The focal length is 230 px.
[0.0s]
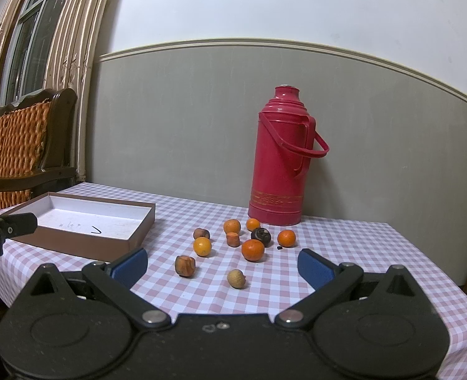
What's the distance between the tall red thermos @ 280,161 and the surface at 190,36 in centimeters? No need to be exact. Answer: 59 centimetres
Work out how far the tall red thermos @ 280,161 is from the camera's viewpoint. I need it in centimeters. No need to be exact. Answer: 56 centimetres
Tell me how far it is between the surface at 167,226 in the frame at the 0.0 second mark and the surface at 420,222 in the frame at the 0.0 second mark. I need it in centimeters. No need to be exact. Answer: 86 centimetres
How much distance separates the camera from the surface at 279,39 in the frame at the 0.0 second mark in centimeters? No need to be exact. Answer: 64 centimetres
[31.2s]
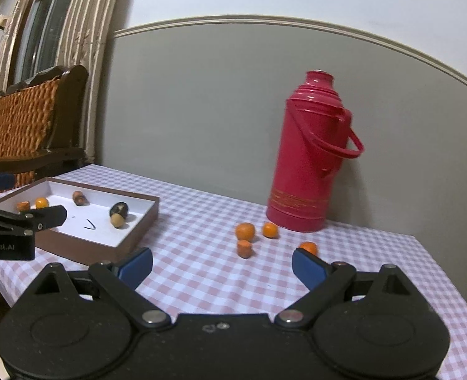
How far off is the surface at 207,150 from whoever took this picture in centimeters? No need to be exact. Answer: 70 centimetres
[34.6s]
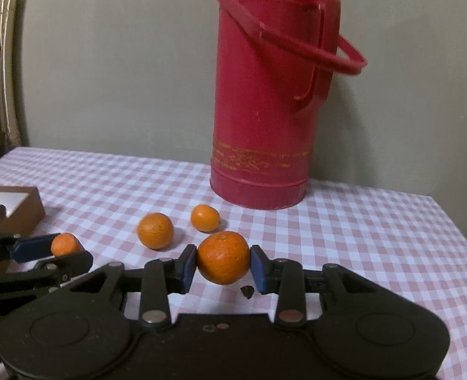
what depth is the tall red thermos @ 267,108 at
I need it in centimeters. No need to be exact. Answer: 25 centimetres
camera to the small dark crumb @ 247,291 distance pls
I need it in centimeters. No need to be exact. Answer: 19 centimetres
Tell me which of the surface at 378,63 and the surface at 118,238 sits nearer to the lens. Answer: the surface at 118,238
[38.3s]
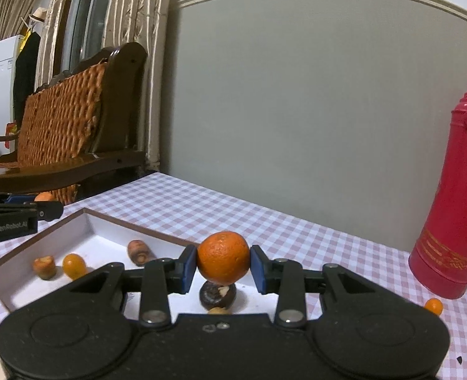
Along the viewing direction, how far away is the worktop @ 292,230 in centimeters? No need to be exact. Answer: 43 centimetres
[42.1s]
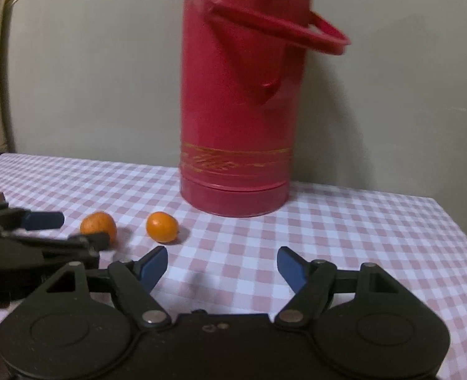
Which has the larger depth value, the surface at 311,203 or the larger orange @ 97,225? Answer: the surface at 311,203
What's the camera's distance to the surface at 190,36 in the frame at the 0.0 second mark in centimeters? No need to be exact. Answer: 71 centimetres
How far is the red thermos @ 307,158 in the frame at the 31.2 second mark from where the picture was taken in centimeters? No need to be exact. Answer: 47 centimetres
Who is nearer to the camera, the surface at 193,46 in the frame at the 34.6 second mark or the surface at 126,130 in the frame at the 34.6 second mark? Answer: the surface at 193,46 in the frame at the 34.6 second mark
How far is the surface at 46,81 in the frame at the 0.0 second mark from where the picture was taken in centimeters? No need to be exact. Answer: 74 centimetres
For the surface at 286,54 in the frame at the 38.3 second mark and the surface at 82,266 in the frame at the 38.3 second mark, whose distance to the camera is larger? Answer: the surface at 286,54 in the frame at the 38.3 second mark
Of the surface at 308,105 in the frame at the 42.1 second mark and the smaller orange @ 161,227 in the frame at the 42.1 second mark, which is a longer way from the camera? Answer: the surface at 308,105 in the frame at the 42.1 second mark
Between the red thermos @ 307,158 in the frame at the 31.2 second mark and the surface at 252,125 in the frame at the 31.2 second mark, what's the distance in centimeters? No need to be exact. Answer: 23 centimetres
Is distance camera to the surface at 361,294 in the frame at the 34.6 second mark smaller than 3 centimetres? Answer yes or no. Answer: no
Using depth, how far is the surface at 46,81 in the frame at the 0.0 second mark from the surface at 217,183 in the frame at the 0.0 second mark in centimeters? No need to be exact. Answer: 97 centimetres
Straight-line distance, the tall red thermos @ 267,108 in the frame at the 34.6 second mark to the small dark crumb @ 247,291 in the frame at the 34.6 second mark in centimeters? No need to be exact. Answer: 19 centimetres
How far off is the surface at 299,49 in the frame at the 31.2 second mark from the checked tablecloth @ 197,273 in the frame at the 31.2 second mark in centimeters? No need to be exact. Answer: 61 centimetres
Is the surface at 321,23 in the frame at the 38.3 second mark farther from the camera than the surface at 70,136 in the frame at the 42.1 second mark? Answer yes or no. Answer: no
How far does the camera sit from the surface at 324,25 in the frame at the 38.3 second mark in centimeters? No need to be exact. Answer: 37 centimetres
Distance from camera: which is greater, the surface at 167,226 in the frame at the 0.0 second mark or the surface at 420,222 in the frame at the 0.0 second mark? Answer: the surface at 420,222 in the frame at the 0.0 second mark
